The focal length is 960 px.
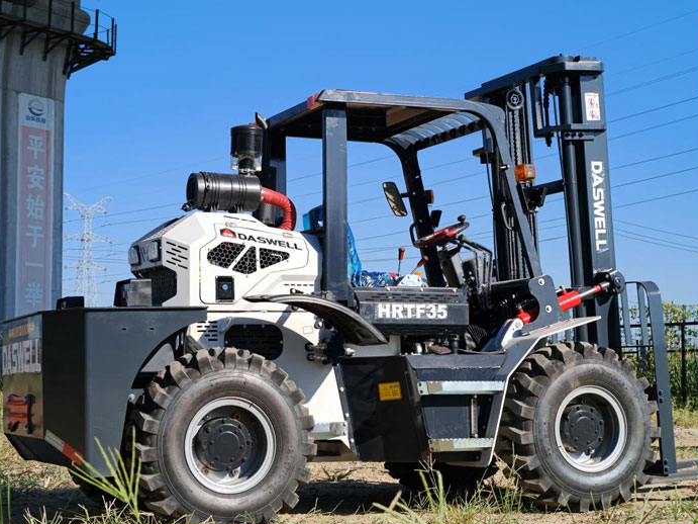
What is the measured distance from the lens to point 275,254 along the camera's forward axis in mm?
6987

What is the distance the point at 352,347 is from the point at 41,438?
7.33 feet

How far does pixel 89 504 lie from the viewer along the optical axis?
26.3 feet

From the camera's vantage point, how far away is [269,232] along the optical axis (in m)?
7.00

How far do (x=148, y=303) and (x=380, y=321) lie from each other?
1.65 m

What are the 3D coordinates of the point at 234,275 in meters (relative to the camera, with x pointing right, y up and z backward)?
(-0.81, -0.10, -6.81)

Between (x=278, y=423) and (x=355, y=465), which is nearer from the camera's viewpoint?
(x=278, y=423)

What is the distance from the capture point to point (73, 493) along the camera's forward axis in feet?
28.3

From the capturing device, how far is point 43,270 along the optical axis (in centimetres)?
3473

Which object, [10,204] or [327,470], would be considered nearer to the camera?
[327,470]

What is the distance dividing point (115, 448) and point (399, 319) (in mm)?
2217

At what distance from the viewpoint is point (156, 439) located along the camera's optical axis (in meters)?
6.01

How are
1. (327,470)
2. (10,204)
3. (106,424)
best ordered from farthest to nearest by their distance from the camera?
(10,204), (327,470), (106,424)

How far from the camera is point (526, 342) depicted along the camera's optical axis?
7083mm

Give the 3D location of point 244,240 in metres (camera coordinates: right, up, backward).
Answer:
(-0.74, 0.16, -6.88)

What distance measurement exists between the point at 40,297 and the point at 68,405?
2991 centimetres

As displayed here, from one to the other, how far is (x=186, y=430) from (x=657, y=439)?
388cm

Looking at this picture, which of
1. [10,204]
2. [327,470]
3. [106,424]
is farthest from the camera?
[10,204]

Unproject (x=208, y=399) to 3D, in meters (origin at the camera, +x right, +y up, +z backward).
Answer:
(-0.91, -0.88, -6.20)

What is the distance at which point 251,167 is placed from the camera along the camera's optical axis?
761 centimetres

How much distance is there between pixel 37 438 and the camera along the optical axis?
21.2 feet

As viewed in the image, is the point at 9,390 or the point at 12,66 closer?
the point at 9,390

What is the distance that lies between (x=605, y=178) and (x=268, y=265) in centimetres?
314
